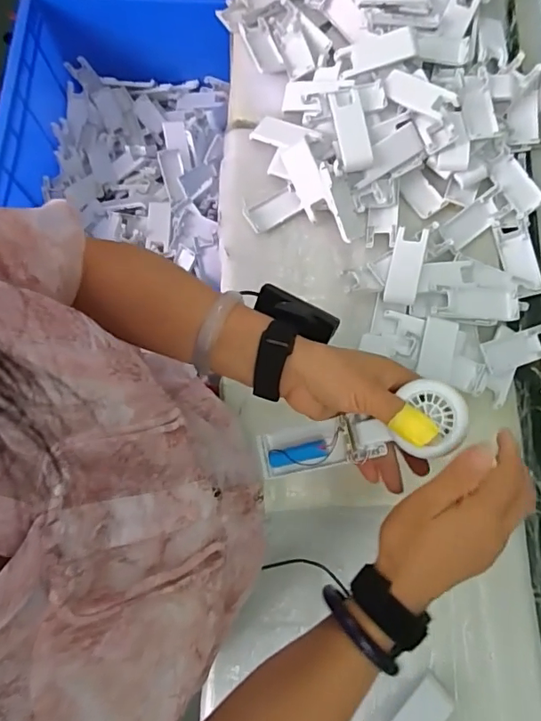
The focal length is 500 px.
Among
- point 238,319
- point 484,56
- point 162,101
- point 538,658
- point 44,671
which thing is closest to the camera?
point 44,671

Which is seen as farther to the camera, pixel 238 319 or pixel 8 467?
pixel 238 319

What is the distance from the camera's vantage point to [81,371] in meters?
0.30

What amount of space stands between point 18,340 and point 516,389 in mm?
550

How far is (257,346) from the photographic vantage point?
38.6cm

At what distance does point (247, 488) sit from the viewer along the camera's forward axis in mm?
464

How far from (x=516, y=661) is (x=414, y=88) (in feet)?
2.21

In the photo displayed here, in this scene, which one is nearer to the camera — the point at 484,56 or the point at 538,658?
the point at 538,658

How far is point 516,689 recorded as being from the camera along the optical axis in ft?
1.72

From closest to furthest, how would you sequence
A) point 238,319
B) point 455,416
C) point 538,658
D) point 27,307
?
point 27,307 < point 455,416 < point 238,319 < point 538,658

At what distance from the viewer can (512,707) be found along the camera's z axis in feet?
1.70

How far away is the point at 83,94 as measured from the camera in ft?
3.07

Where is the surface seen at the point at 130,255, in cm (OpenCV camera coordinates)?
(-11.2, -8.5, 39.9)

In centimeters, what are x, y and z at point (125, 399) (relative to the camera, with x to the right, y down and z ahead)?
(-9.3, 2.5, 31.8)

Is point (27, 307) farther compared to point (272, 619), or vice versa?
point (272, 619)

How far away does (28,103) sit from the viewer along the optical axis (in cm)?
83.2

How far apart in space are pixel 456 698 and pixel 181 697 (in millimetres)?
379

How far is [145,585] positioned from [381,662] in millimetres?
162

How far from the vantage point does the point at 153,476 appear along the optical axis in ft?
1.03

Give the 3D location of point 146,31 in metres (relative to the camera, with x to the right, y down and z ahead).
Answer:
(-0.213, -0.564, 0.853)

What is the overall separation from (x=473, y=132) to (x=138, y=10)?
1.940ft

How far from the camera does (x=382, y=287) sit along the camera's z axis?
0.61m

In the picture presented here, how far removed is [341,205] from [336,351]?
307 mm
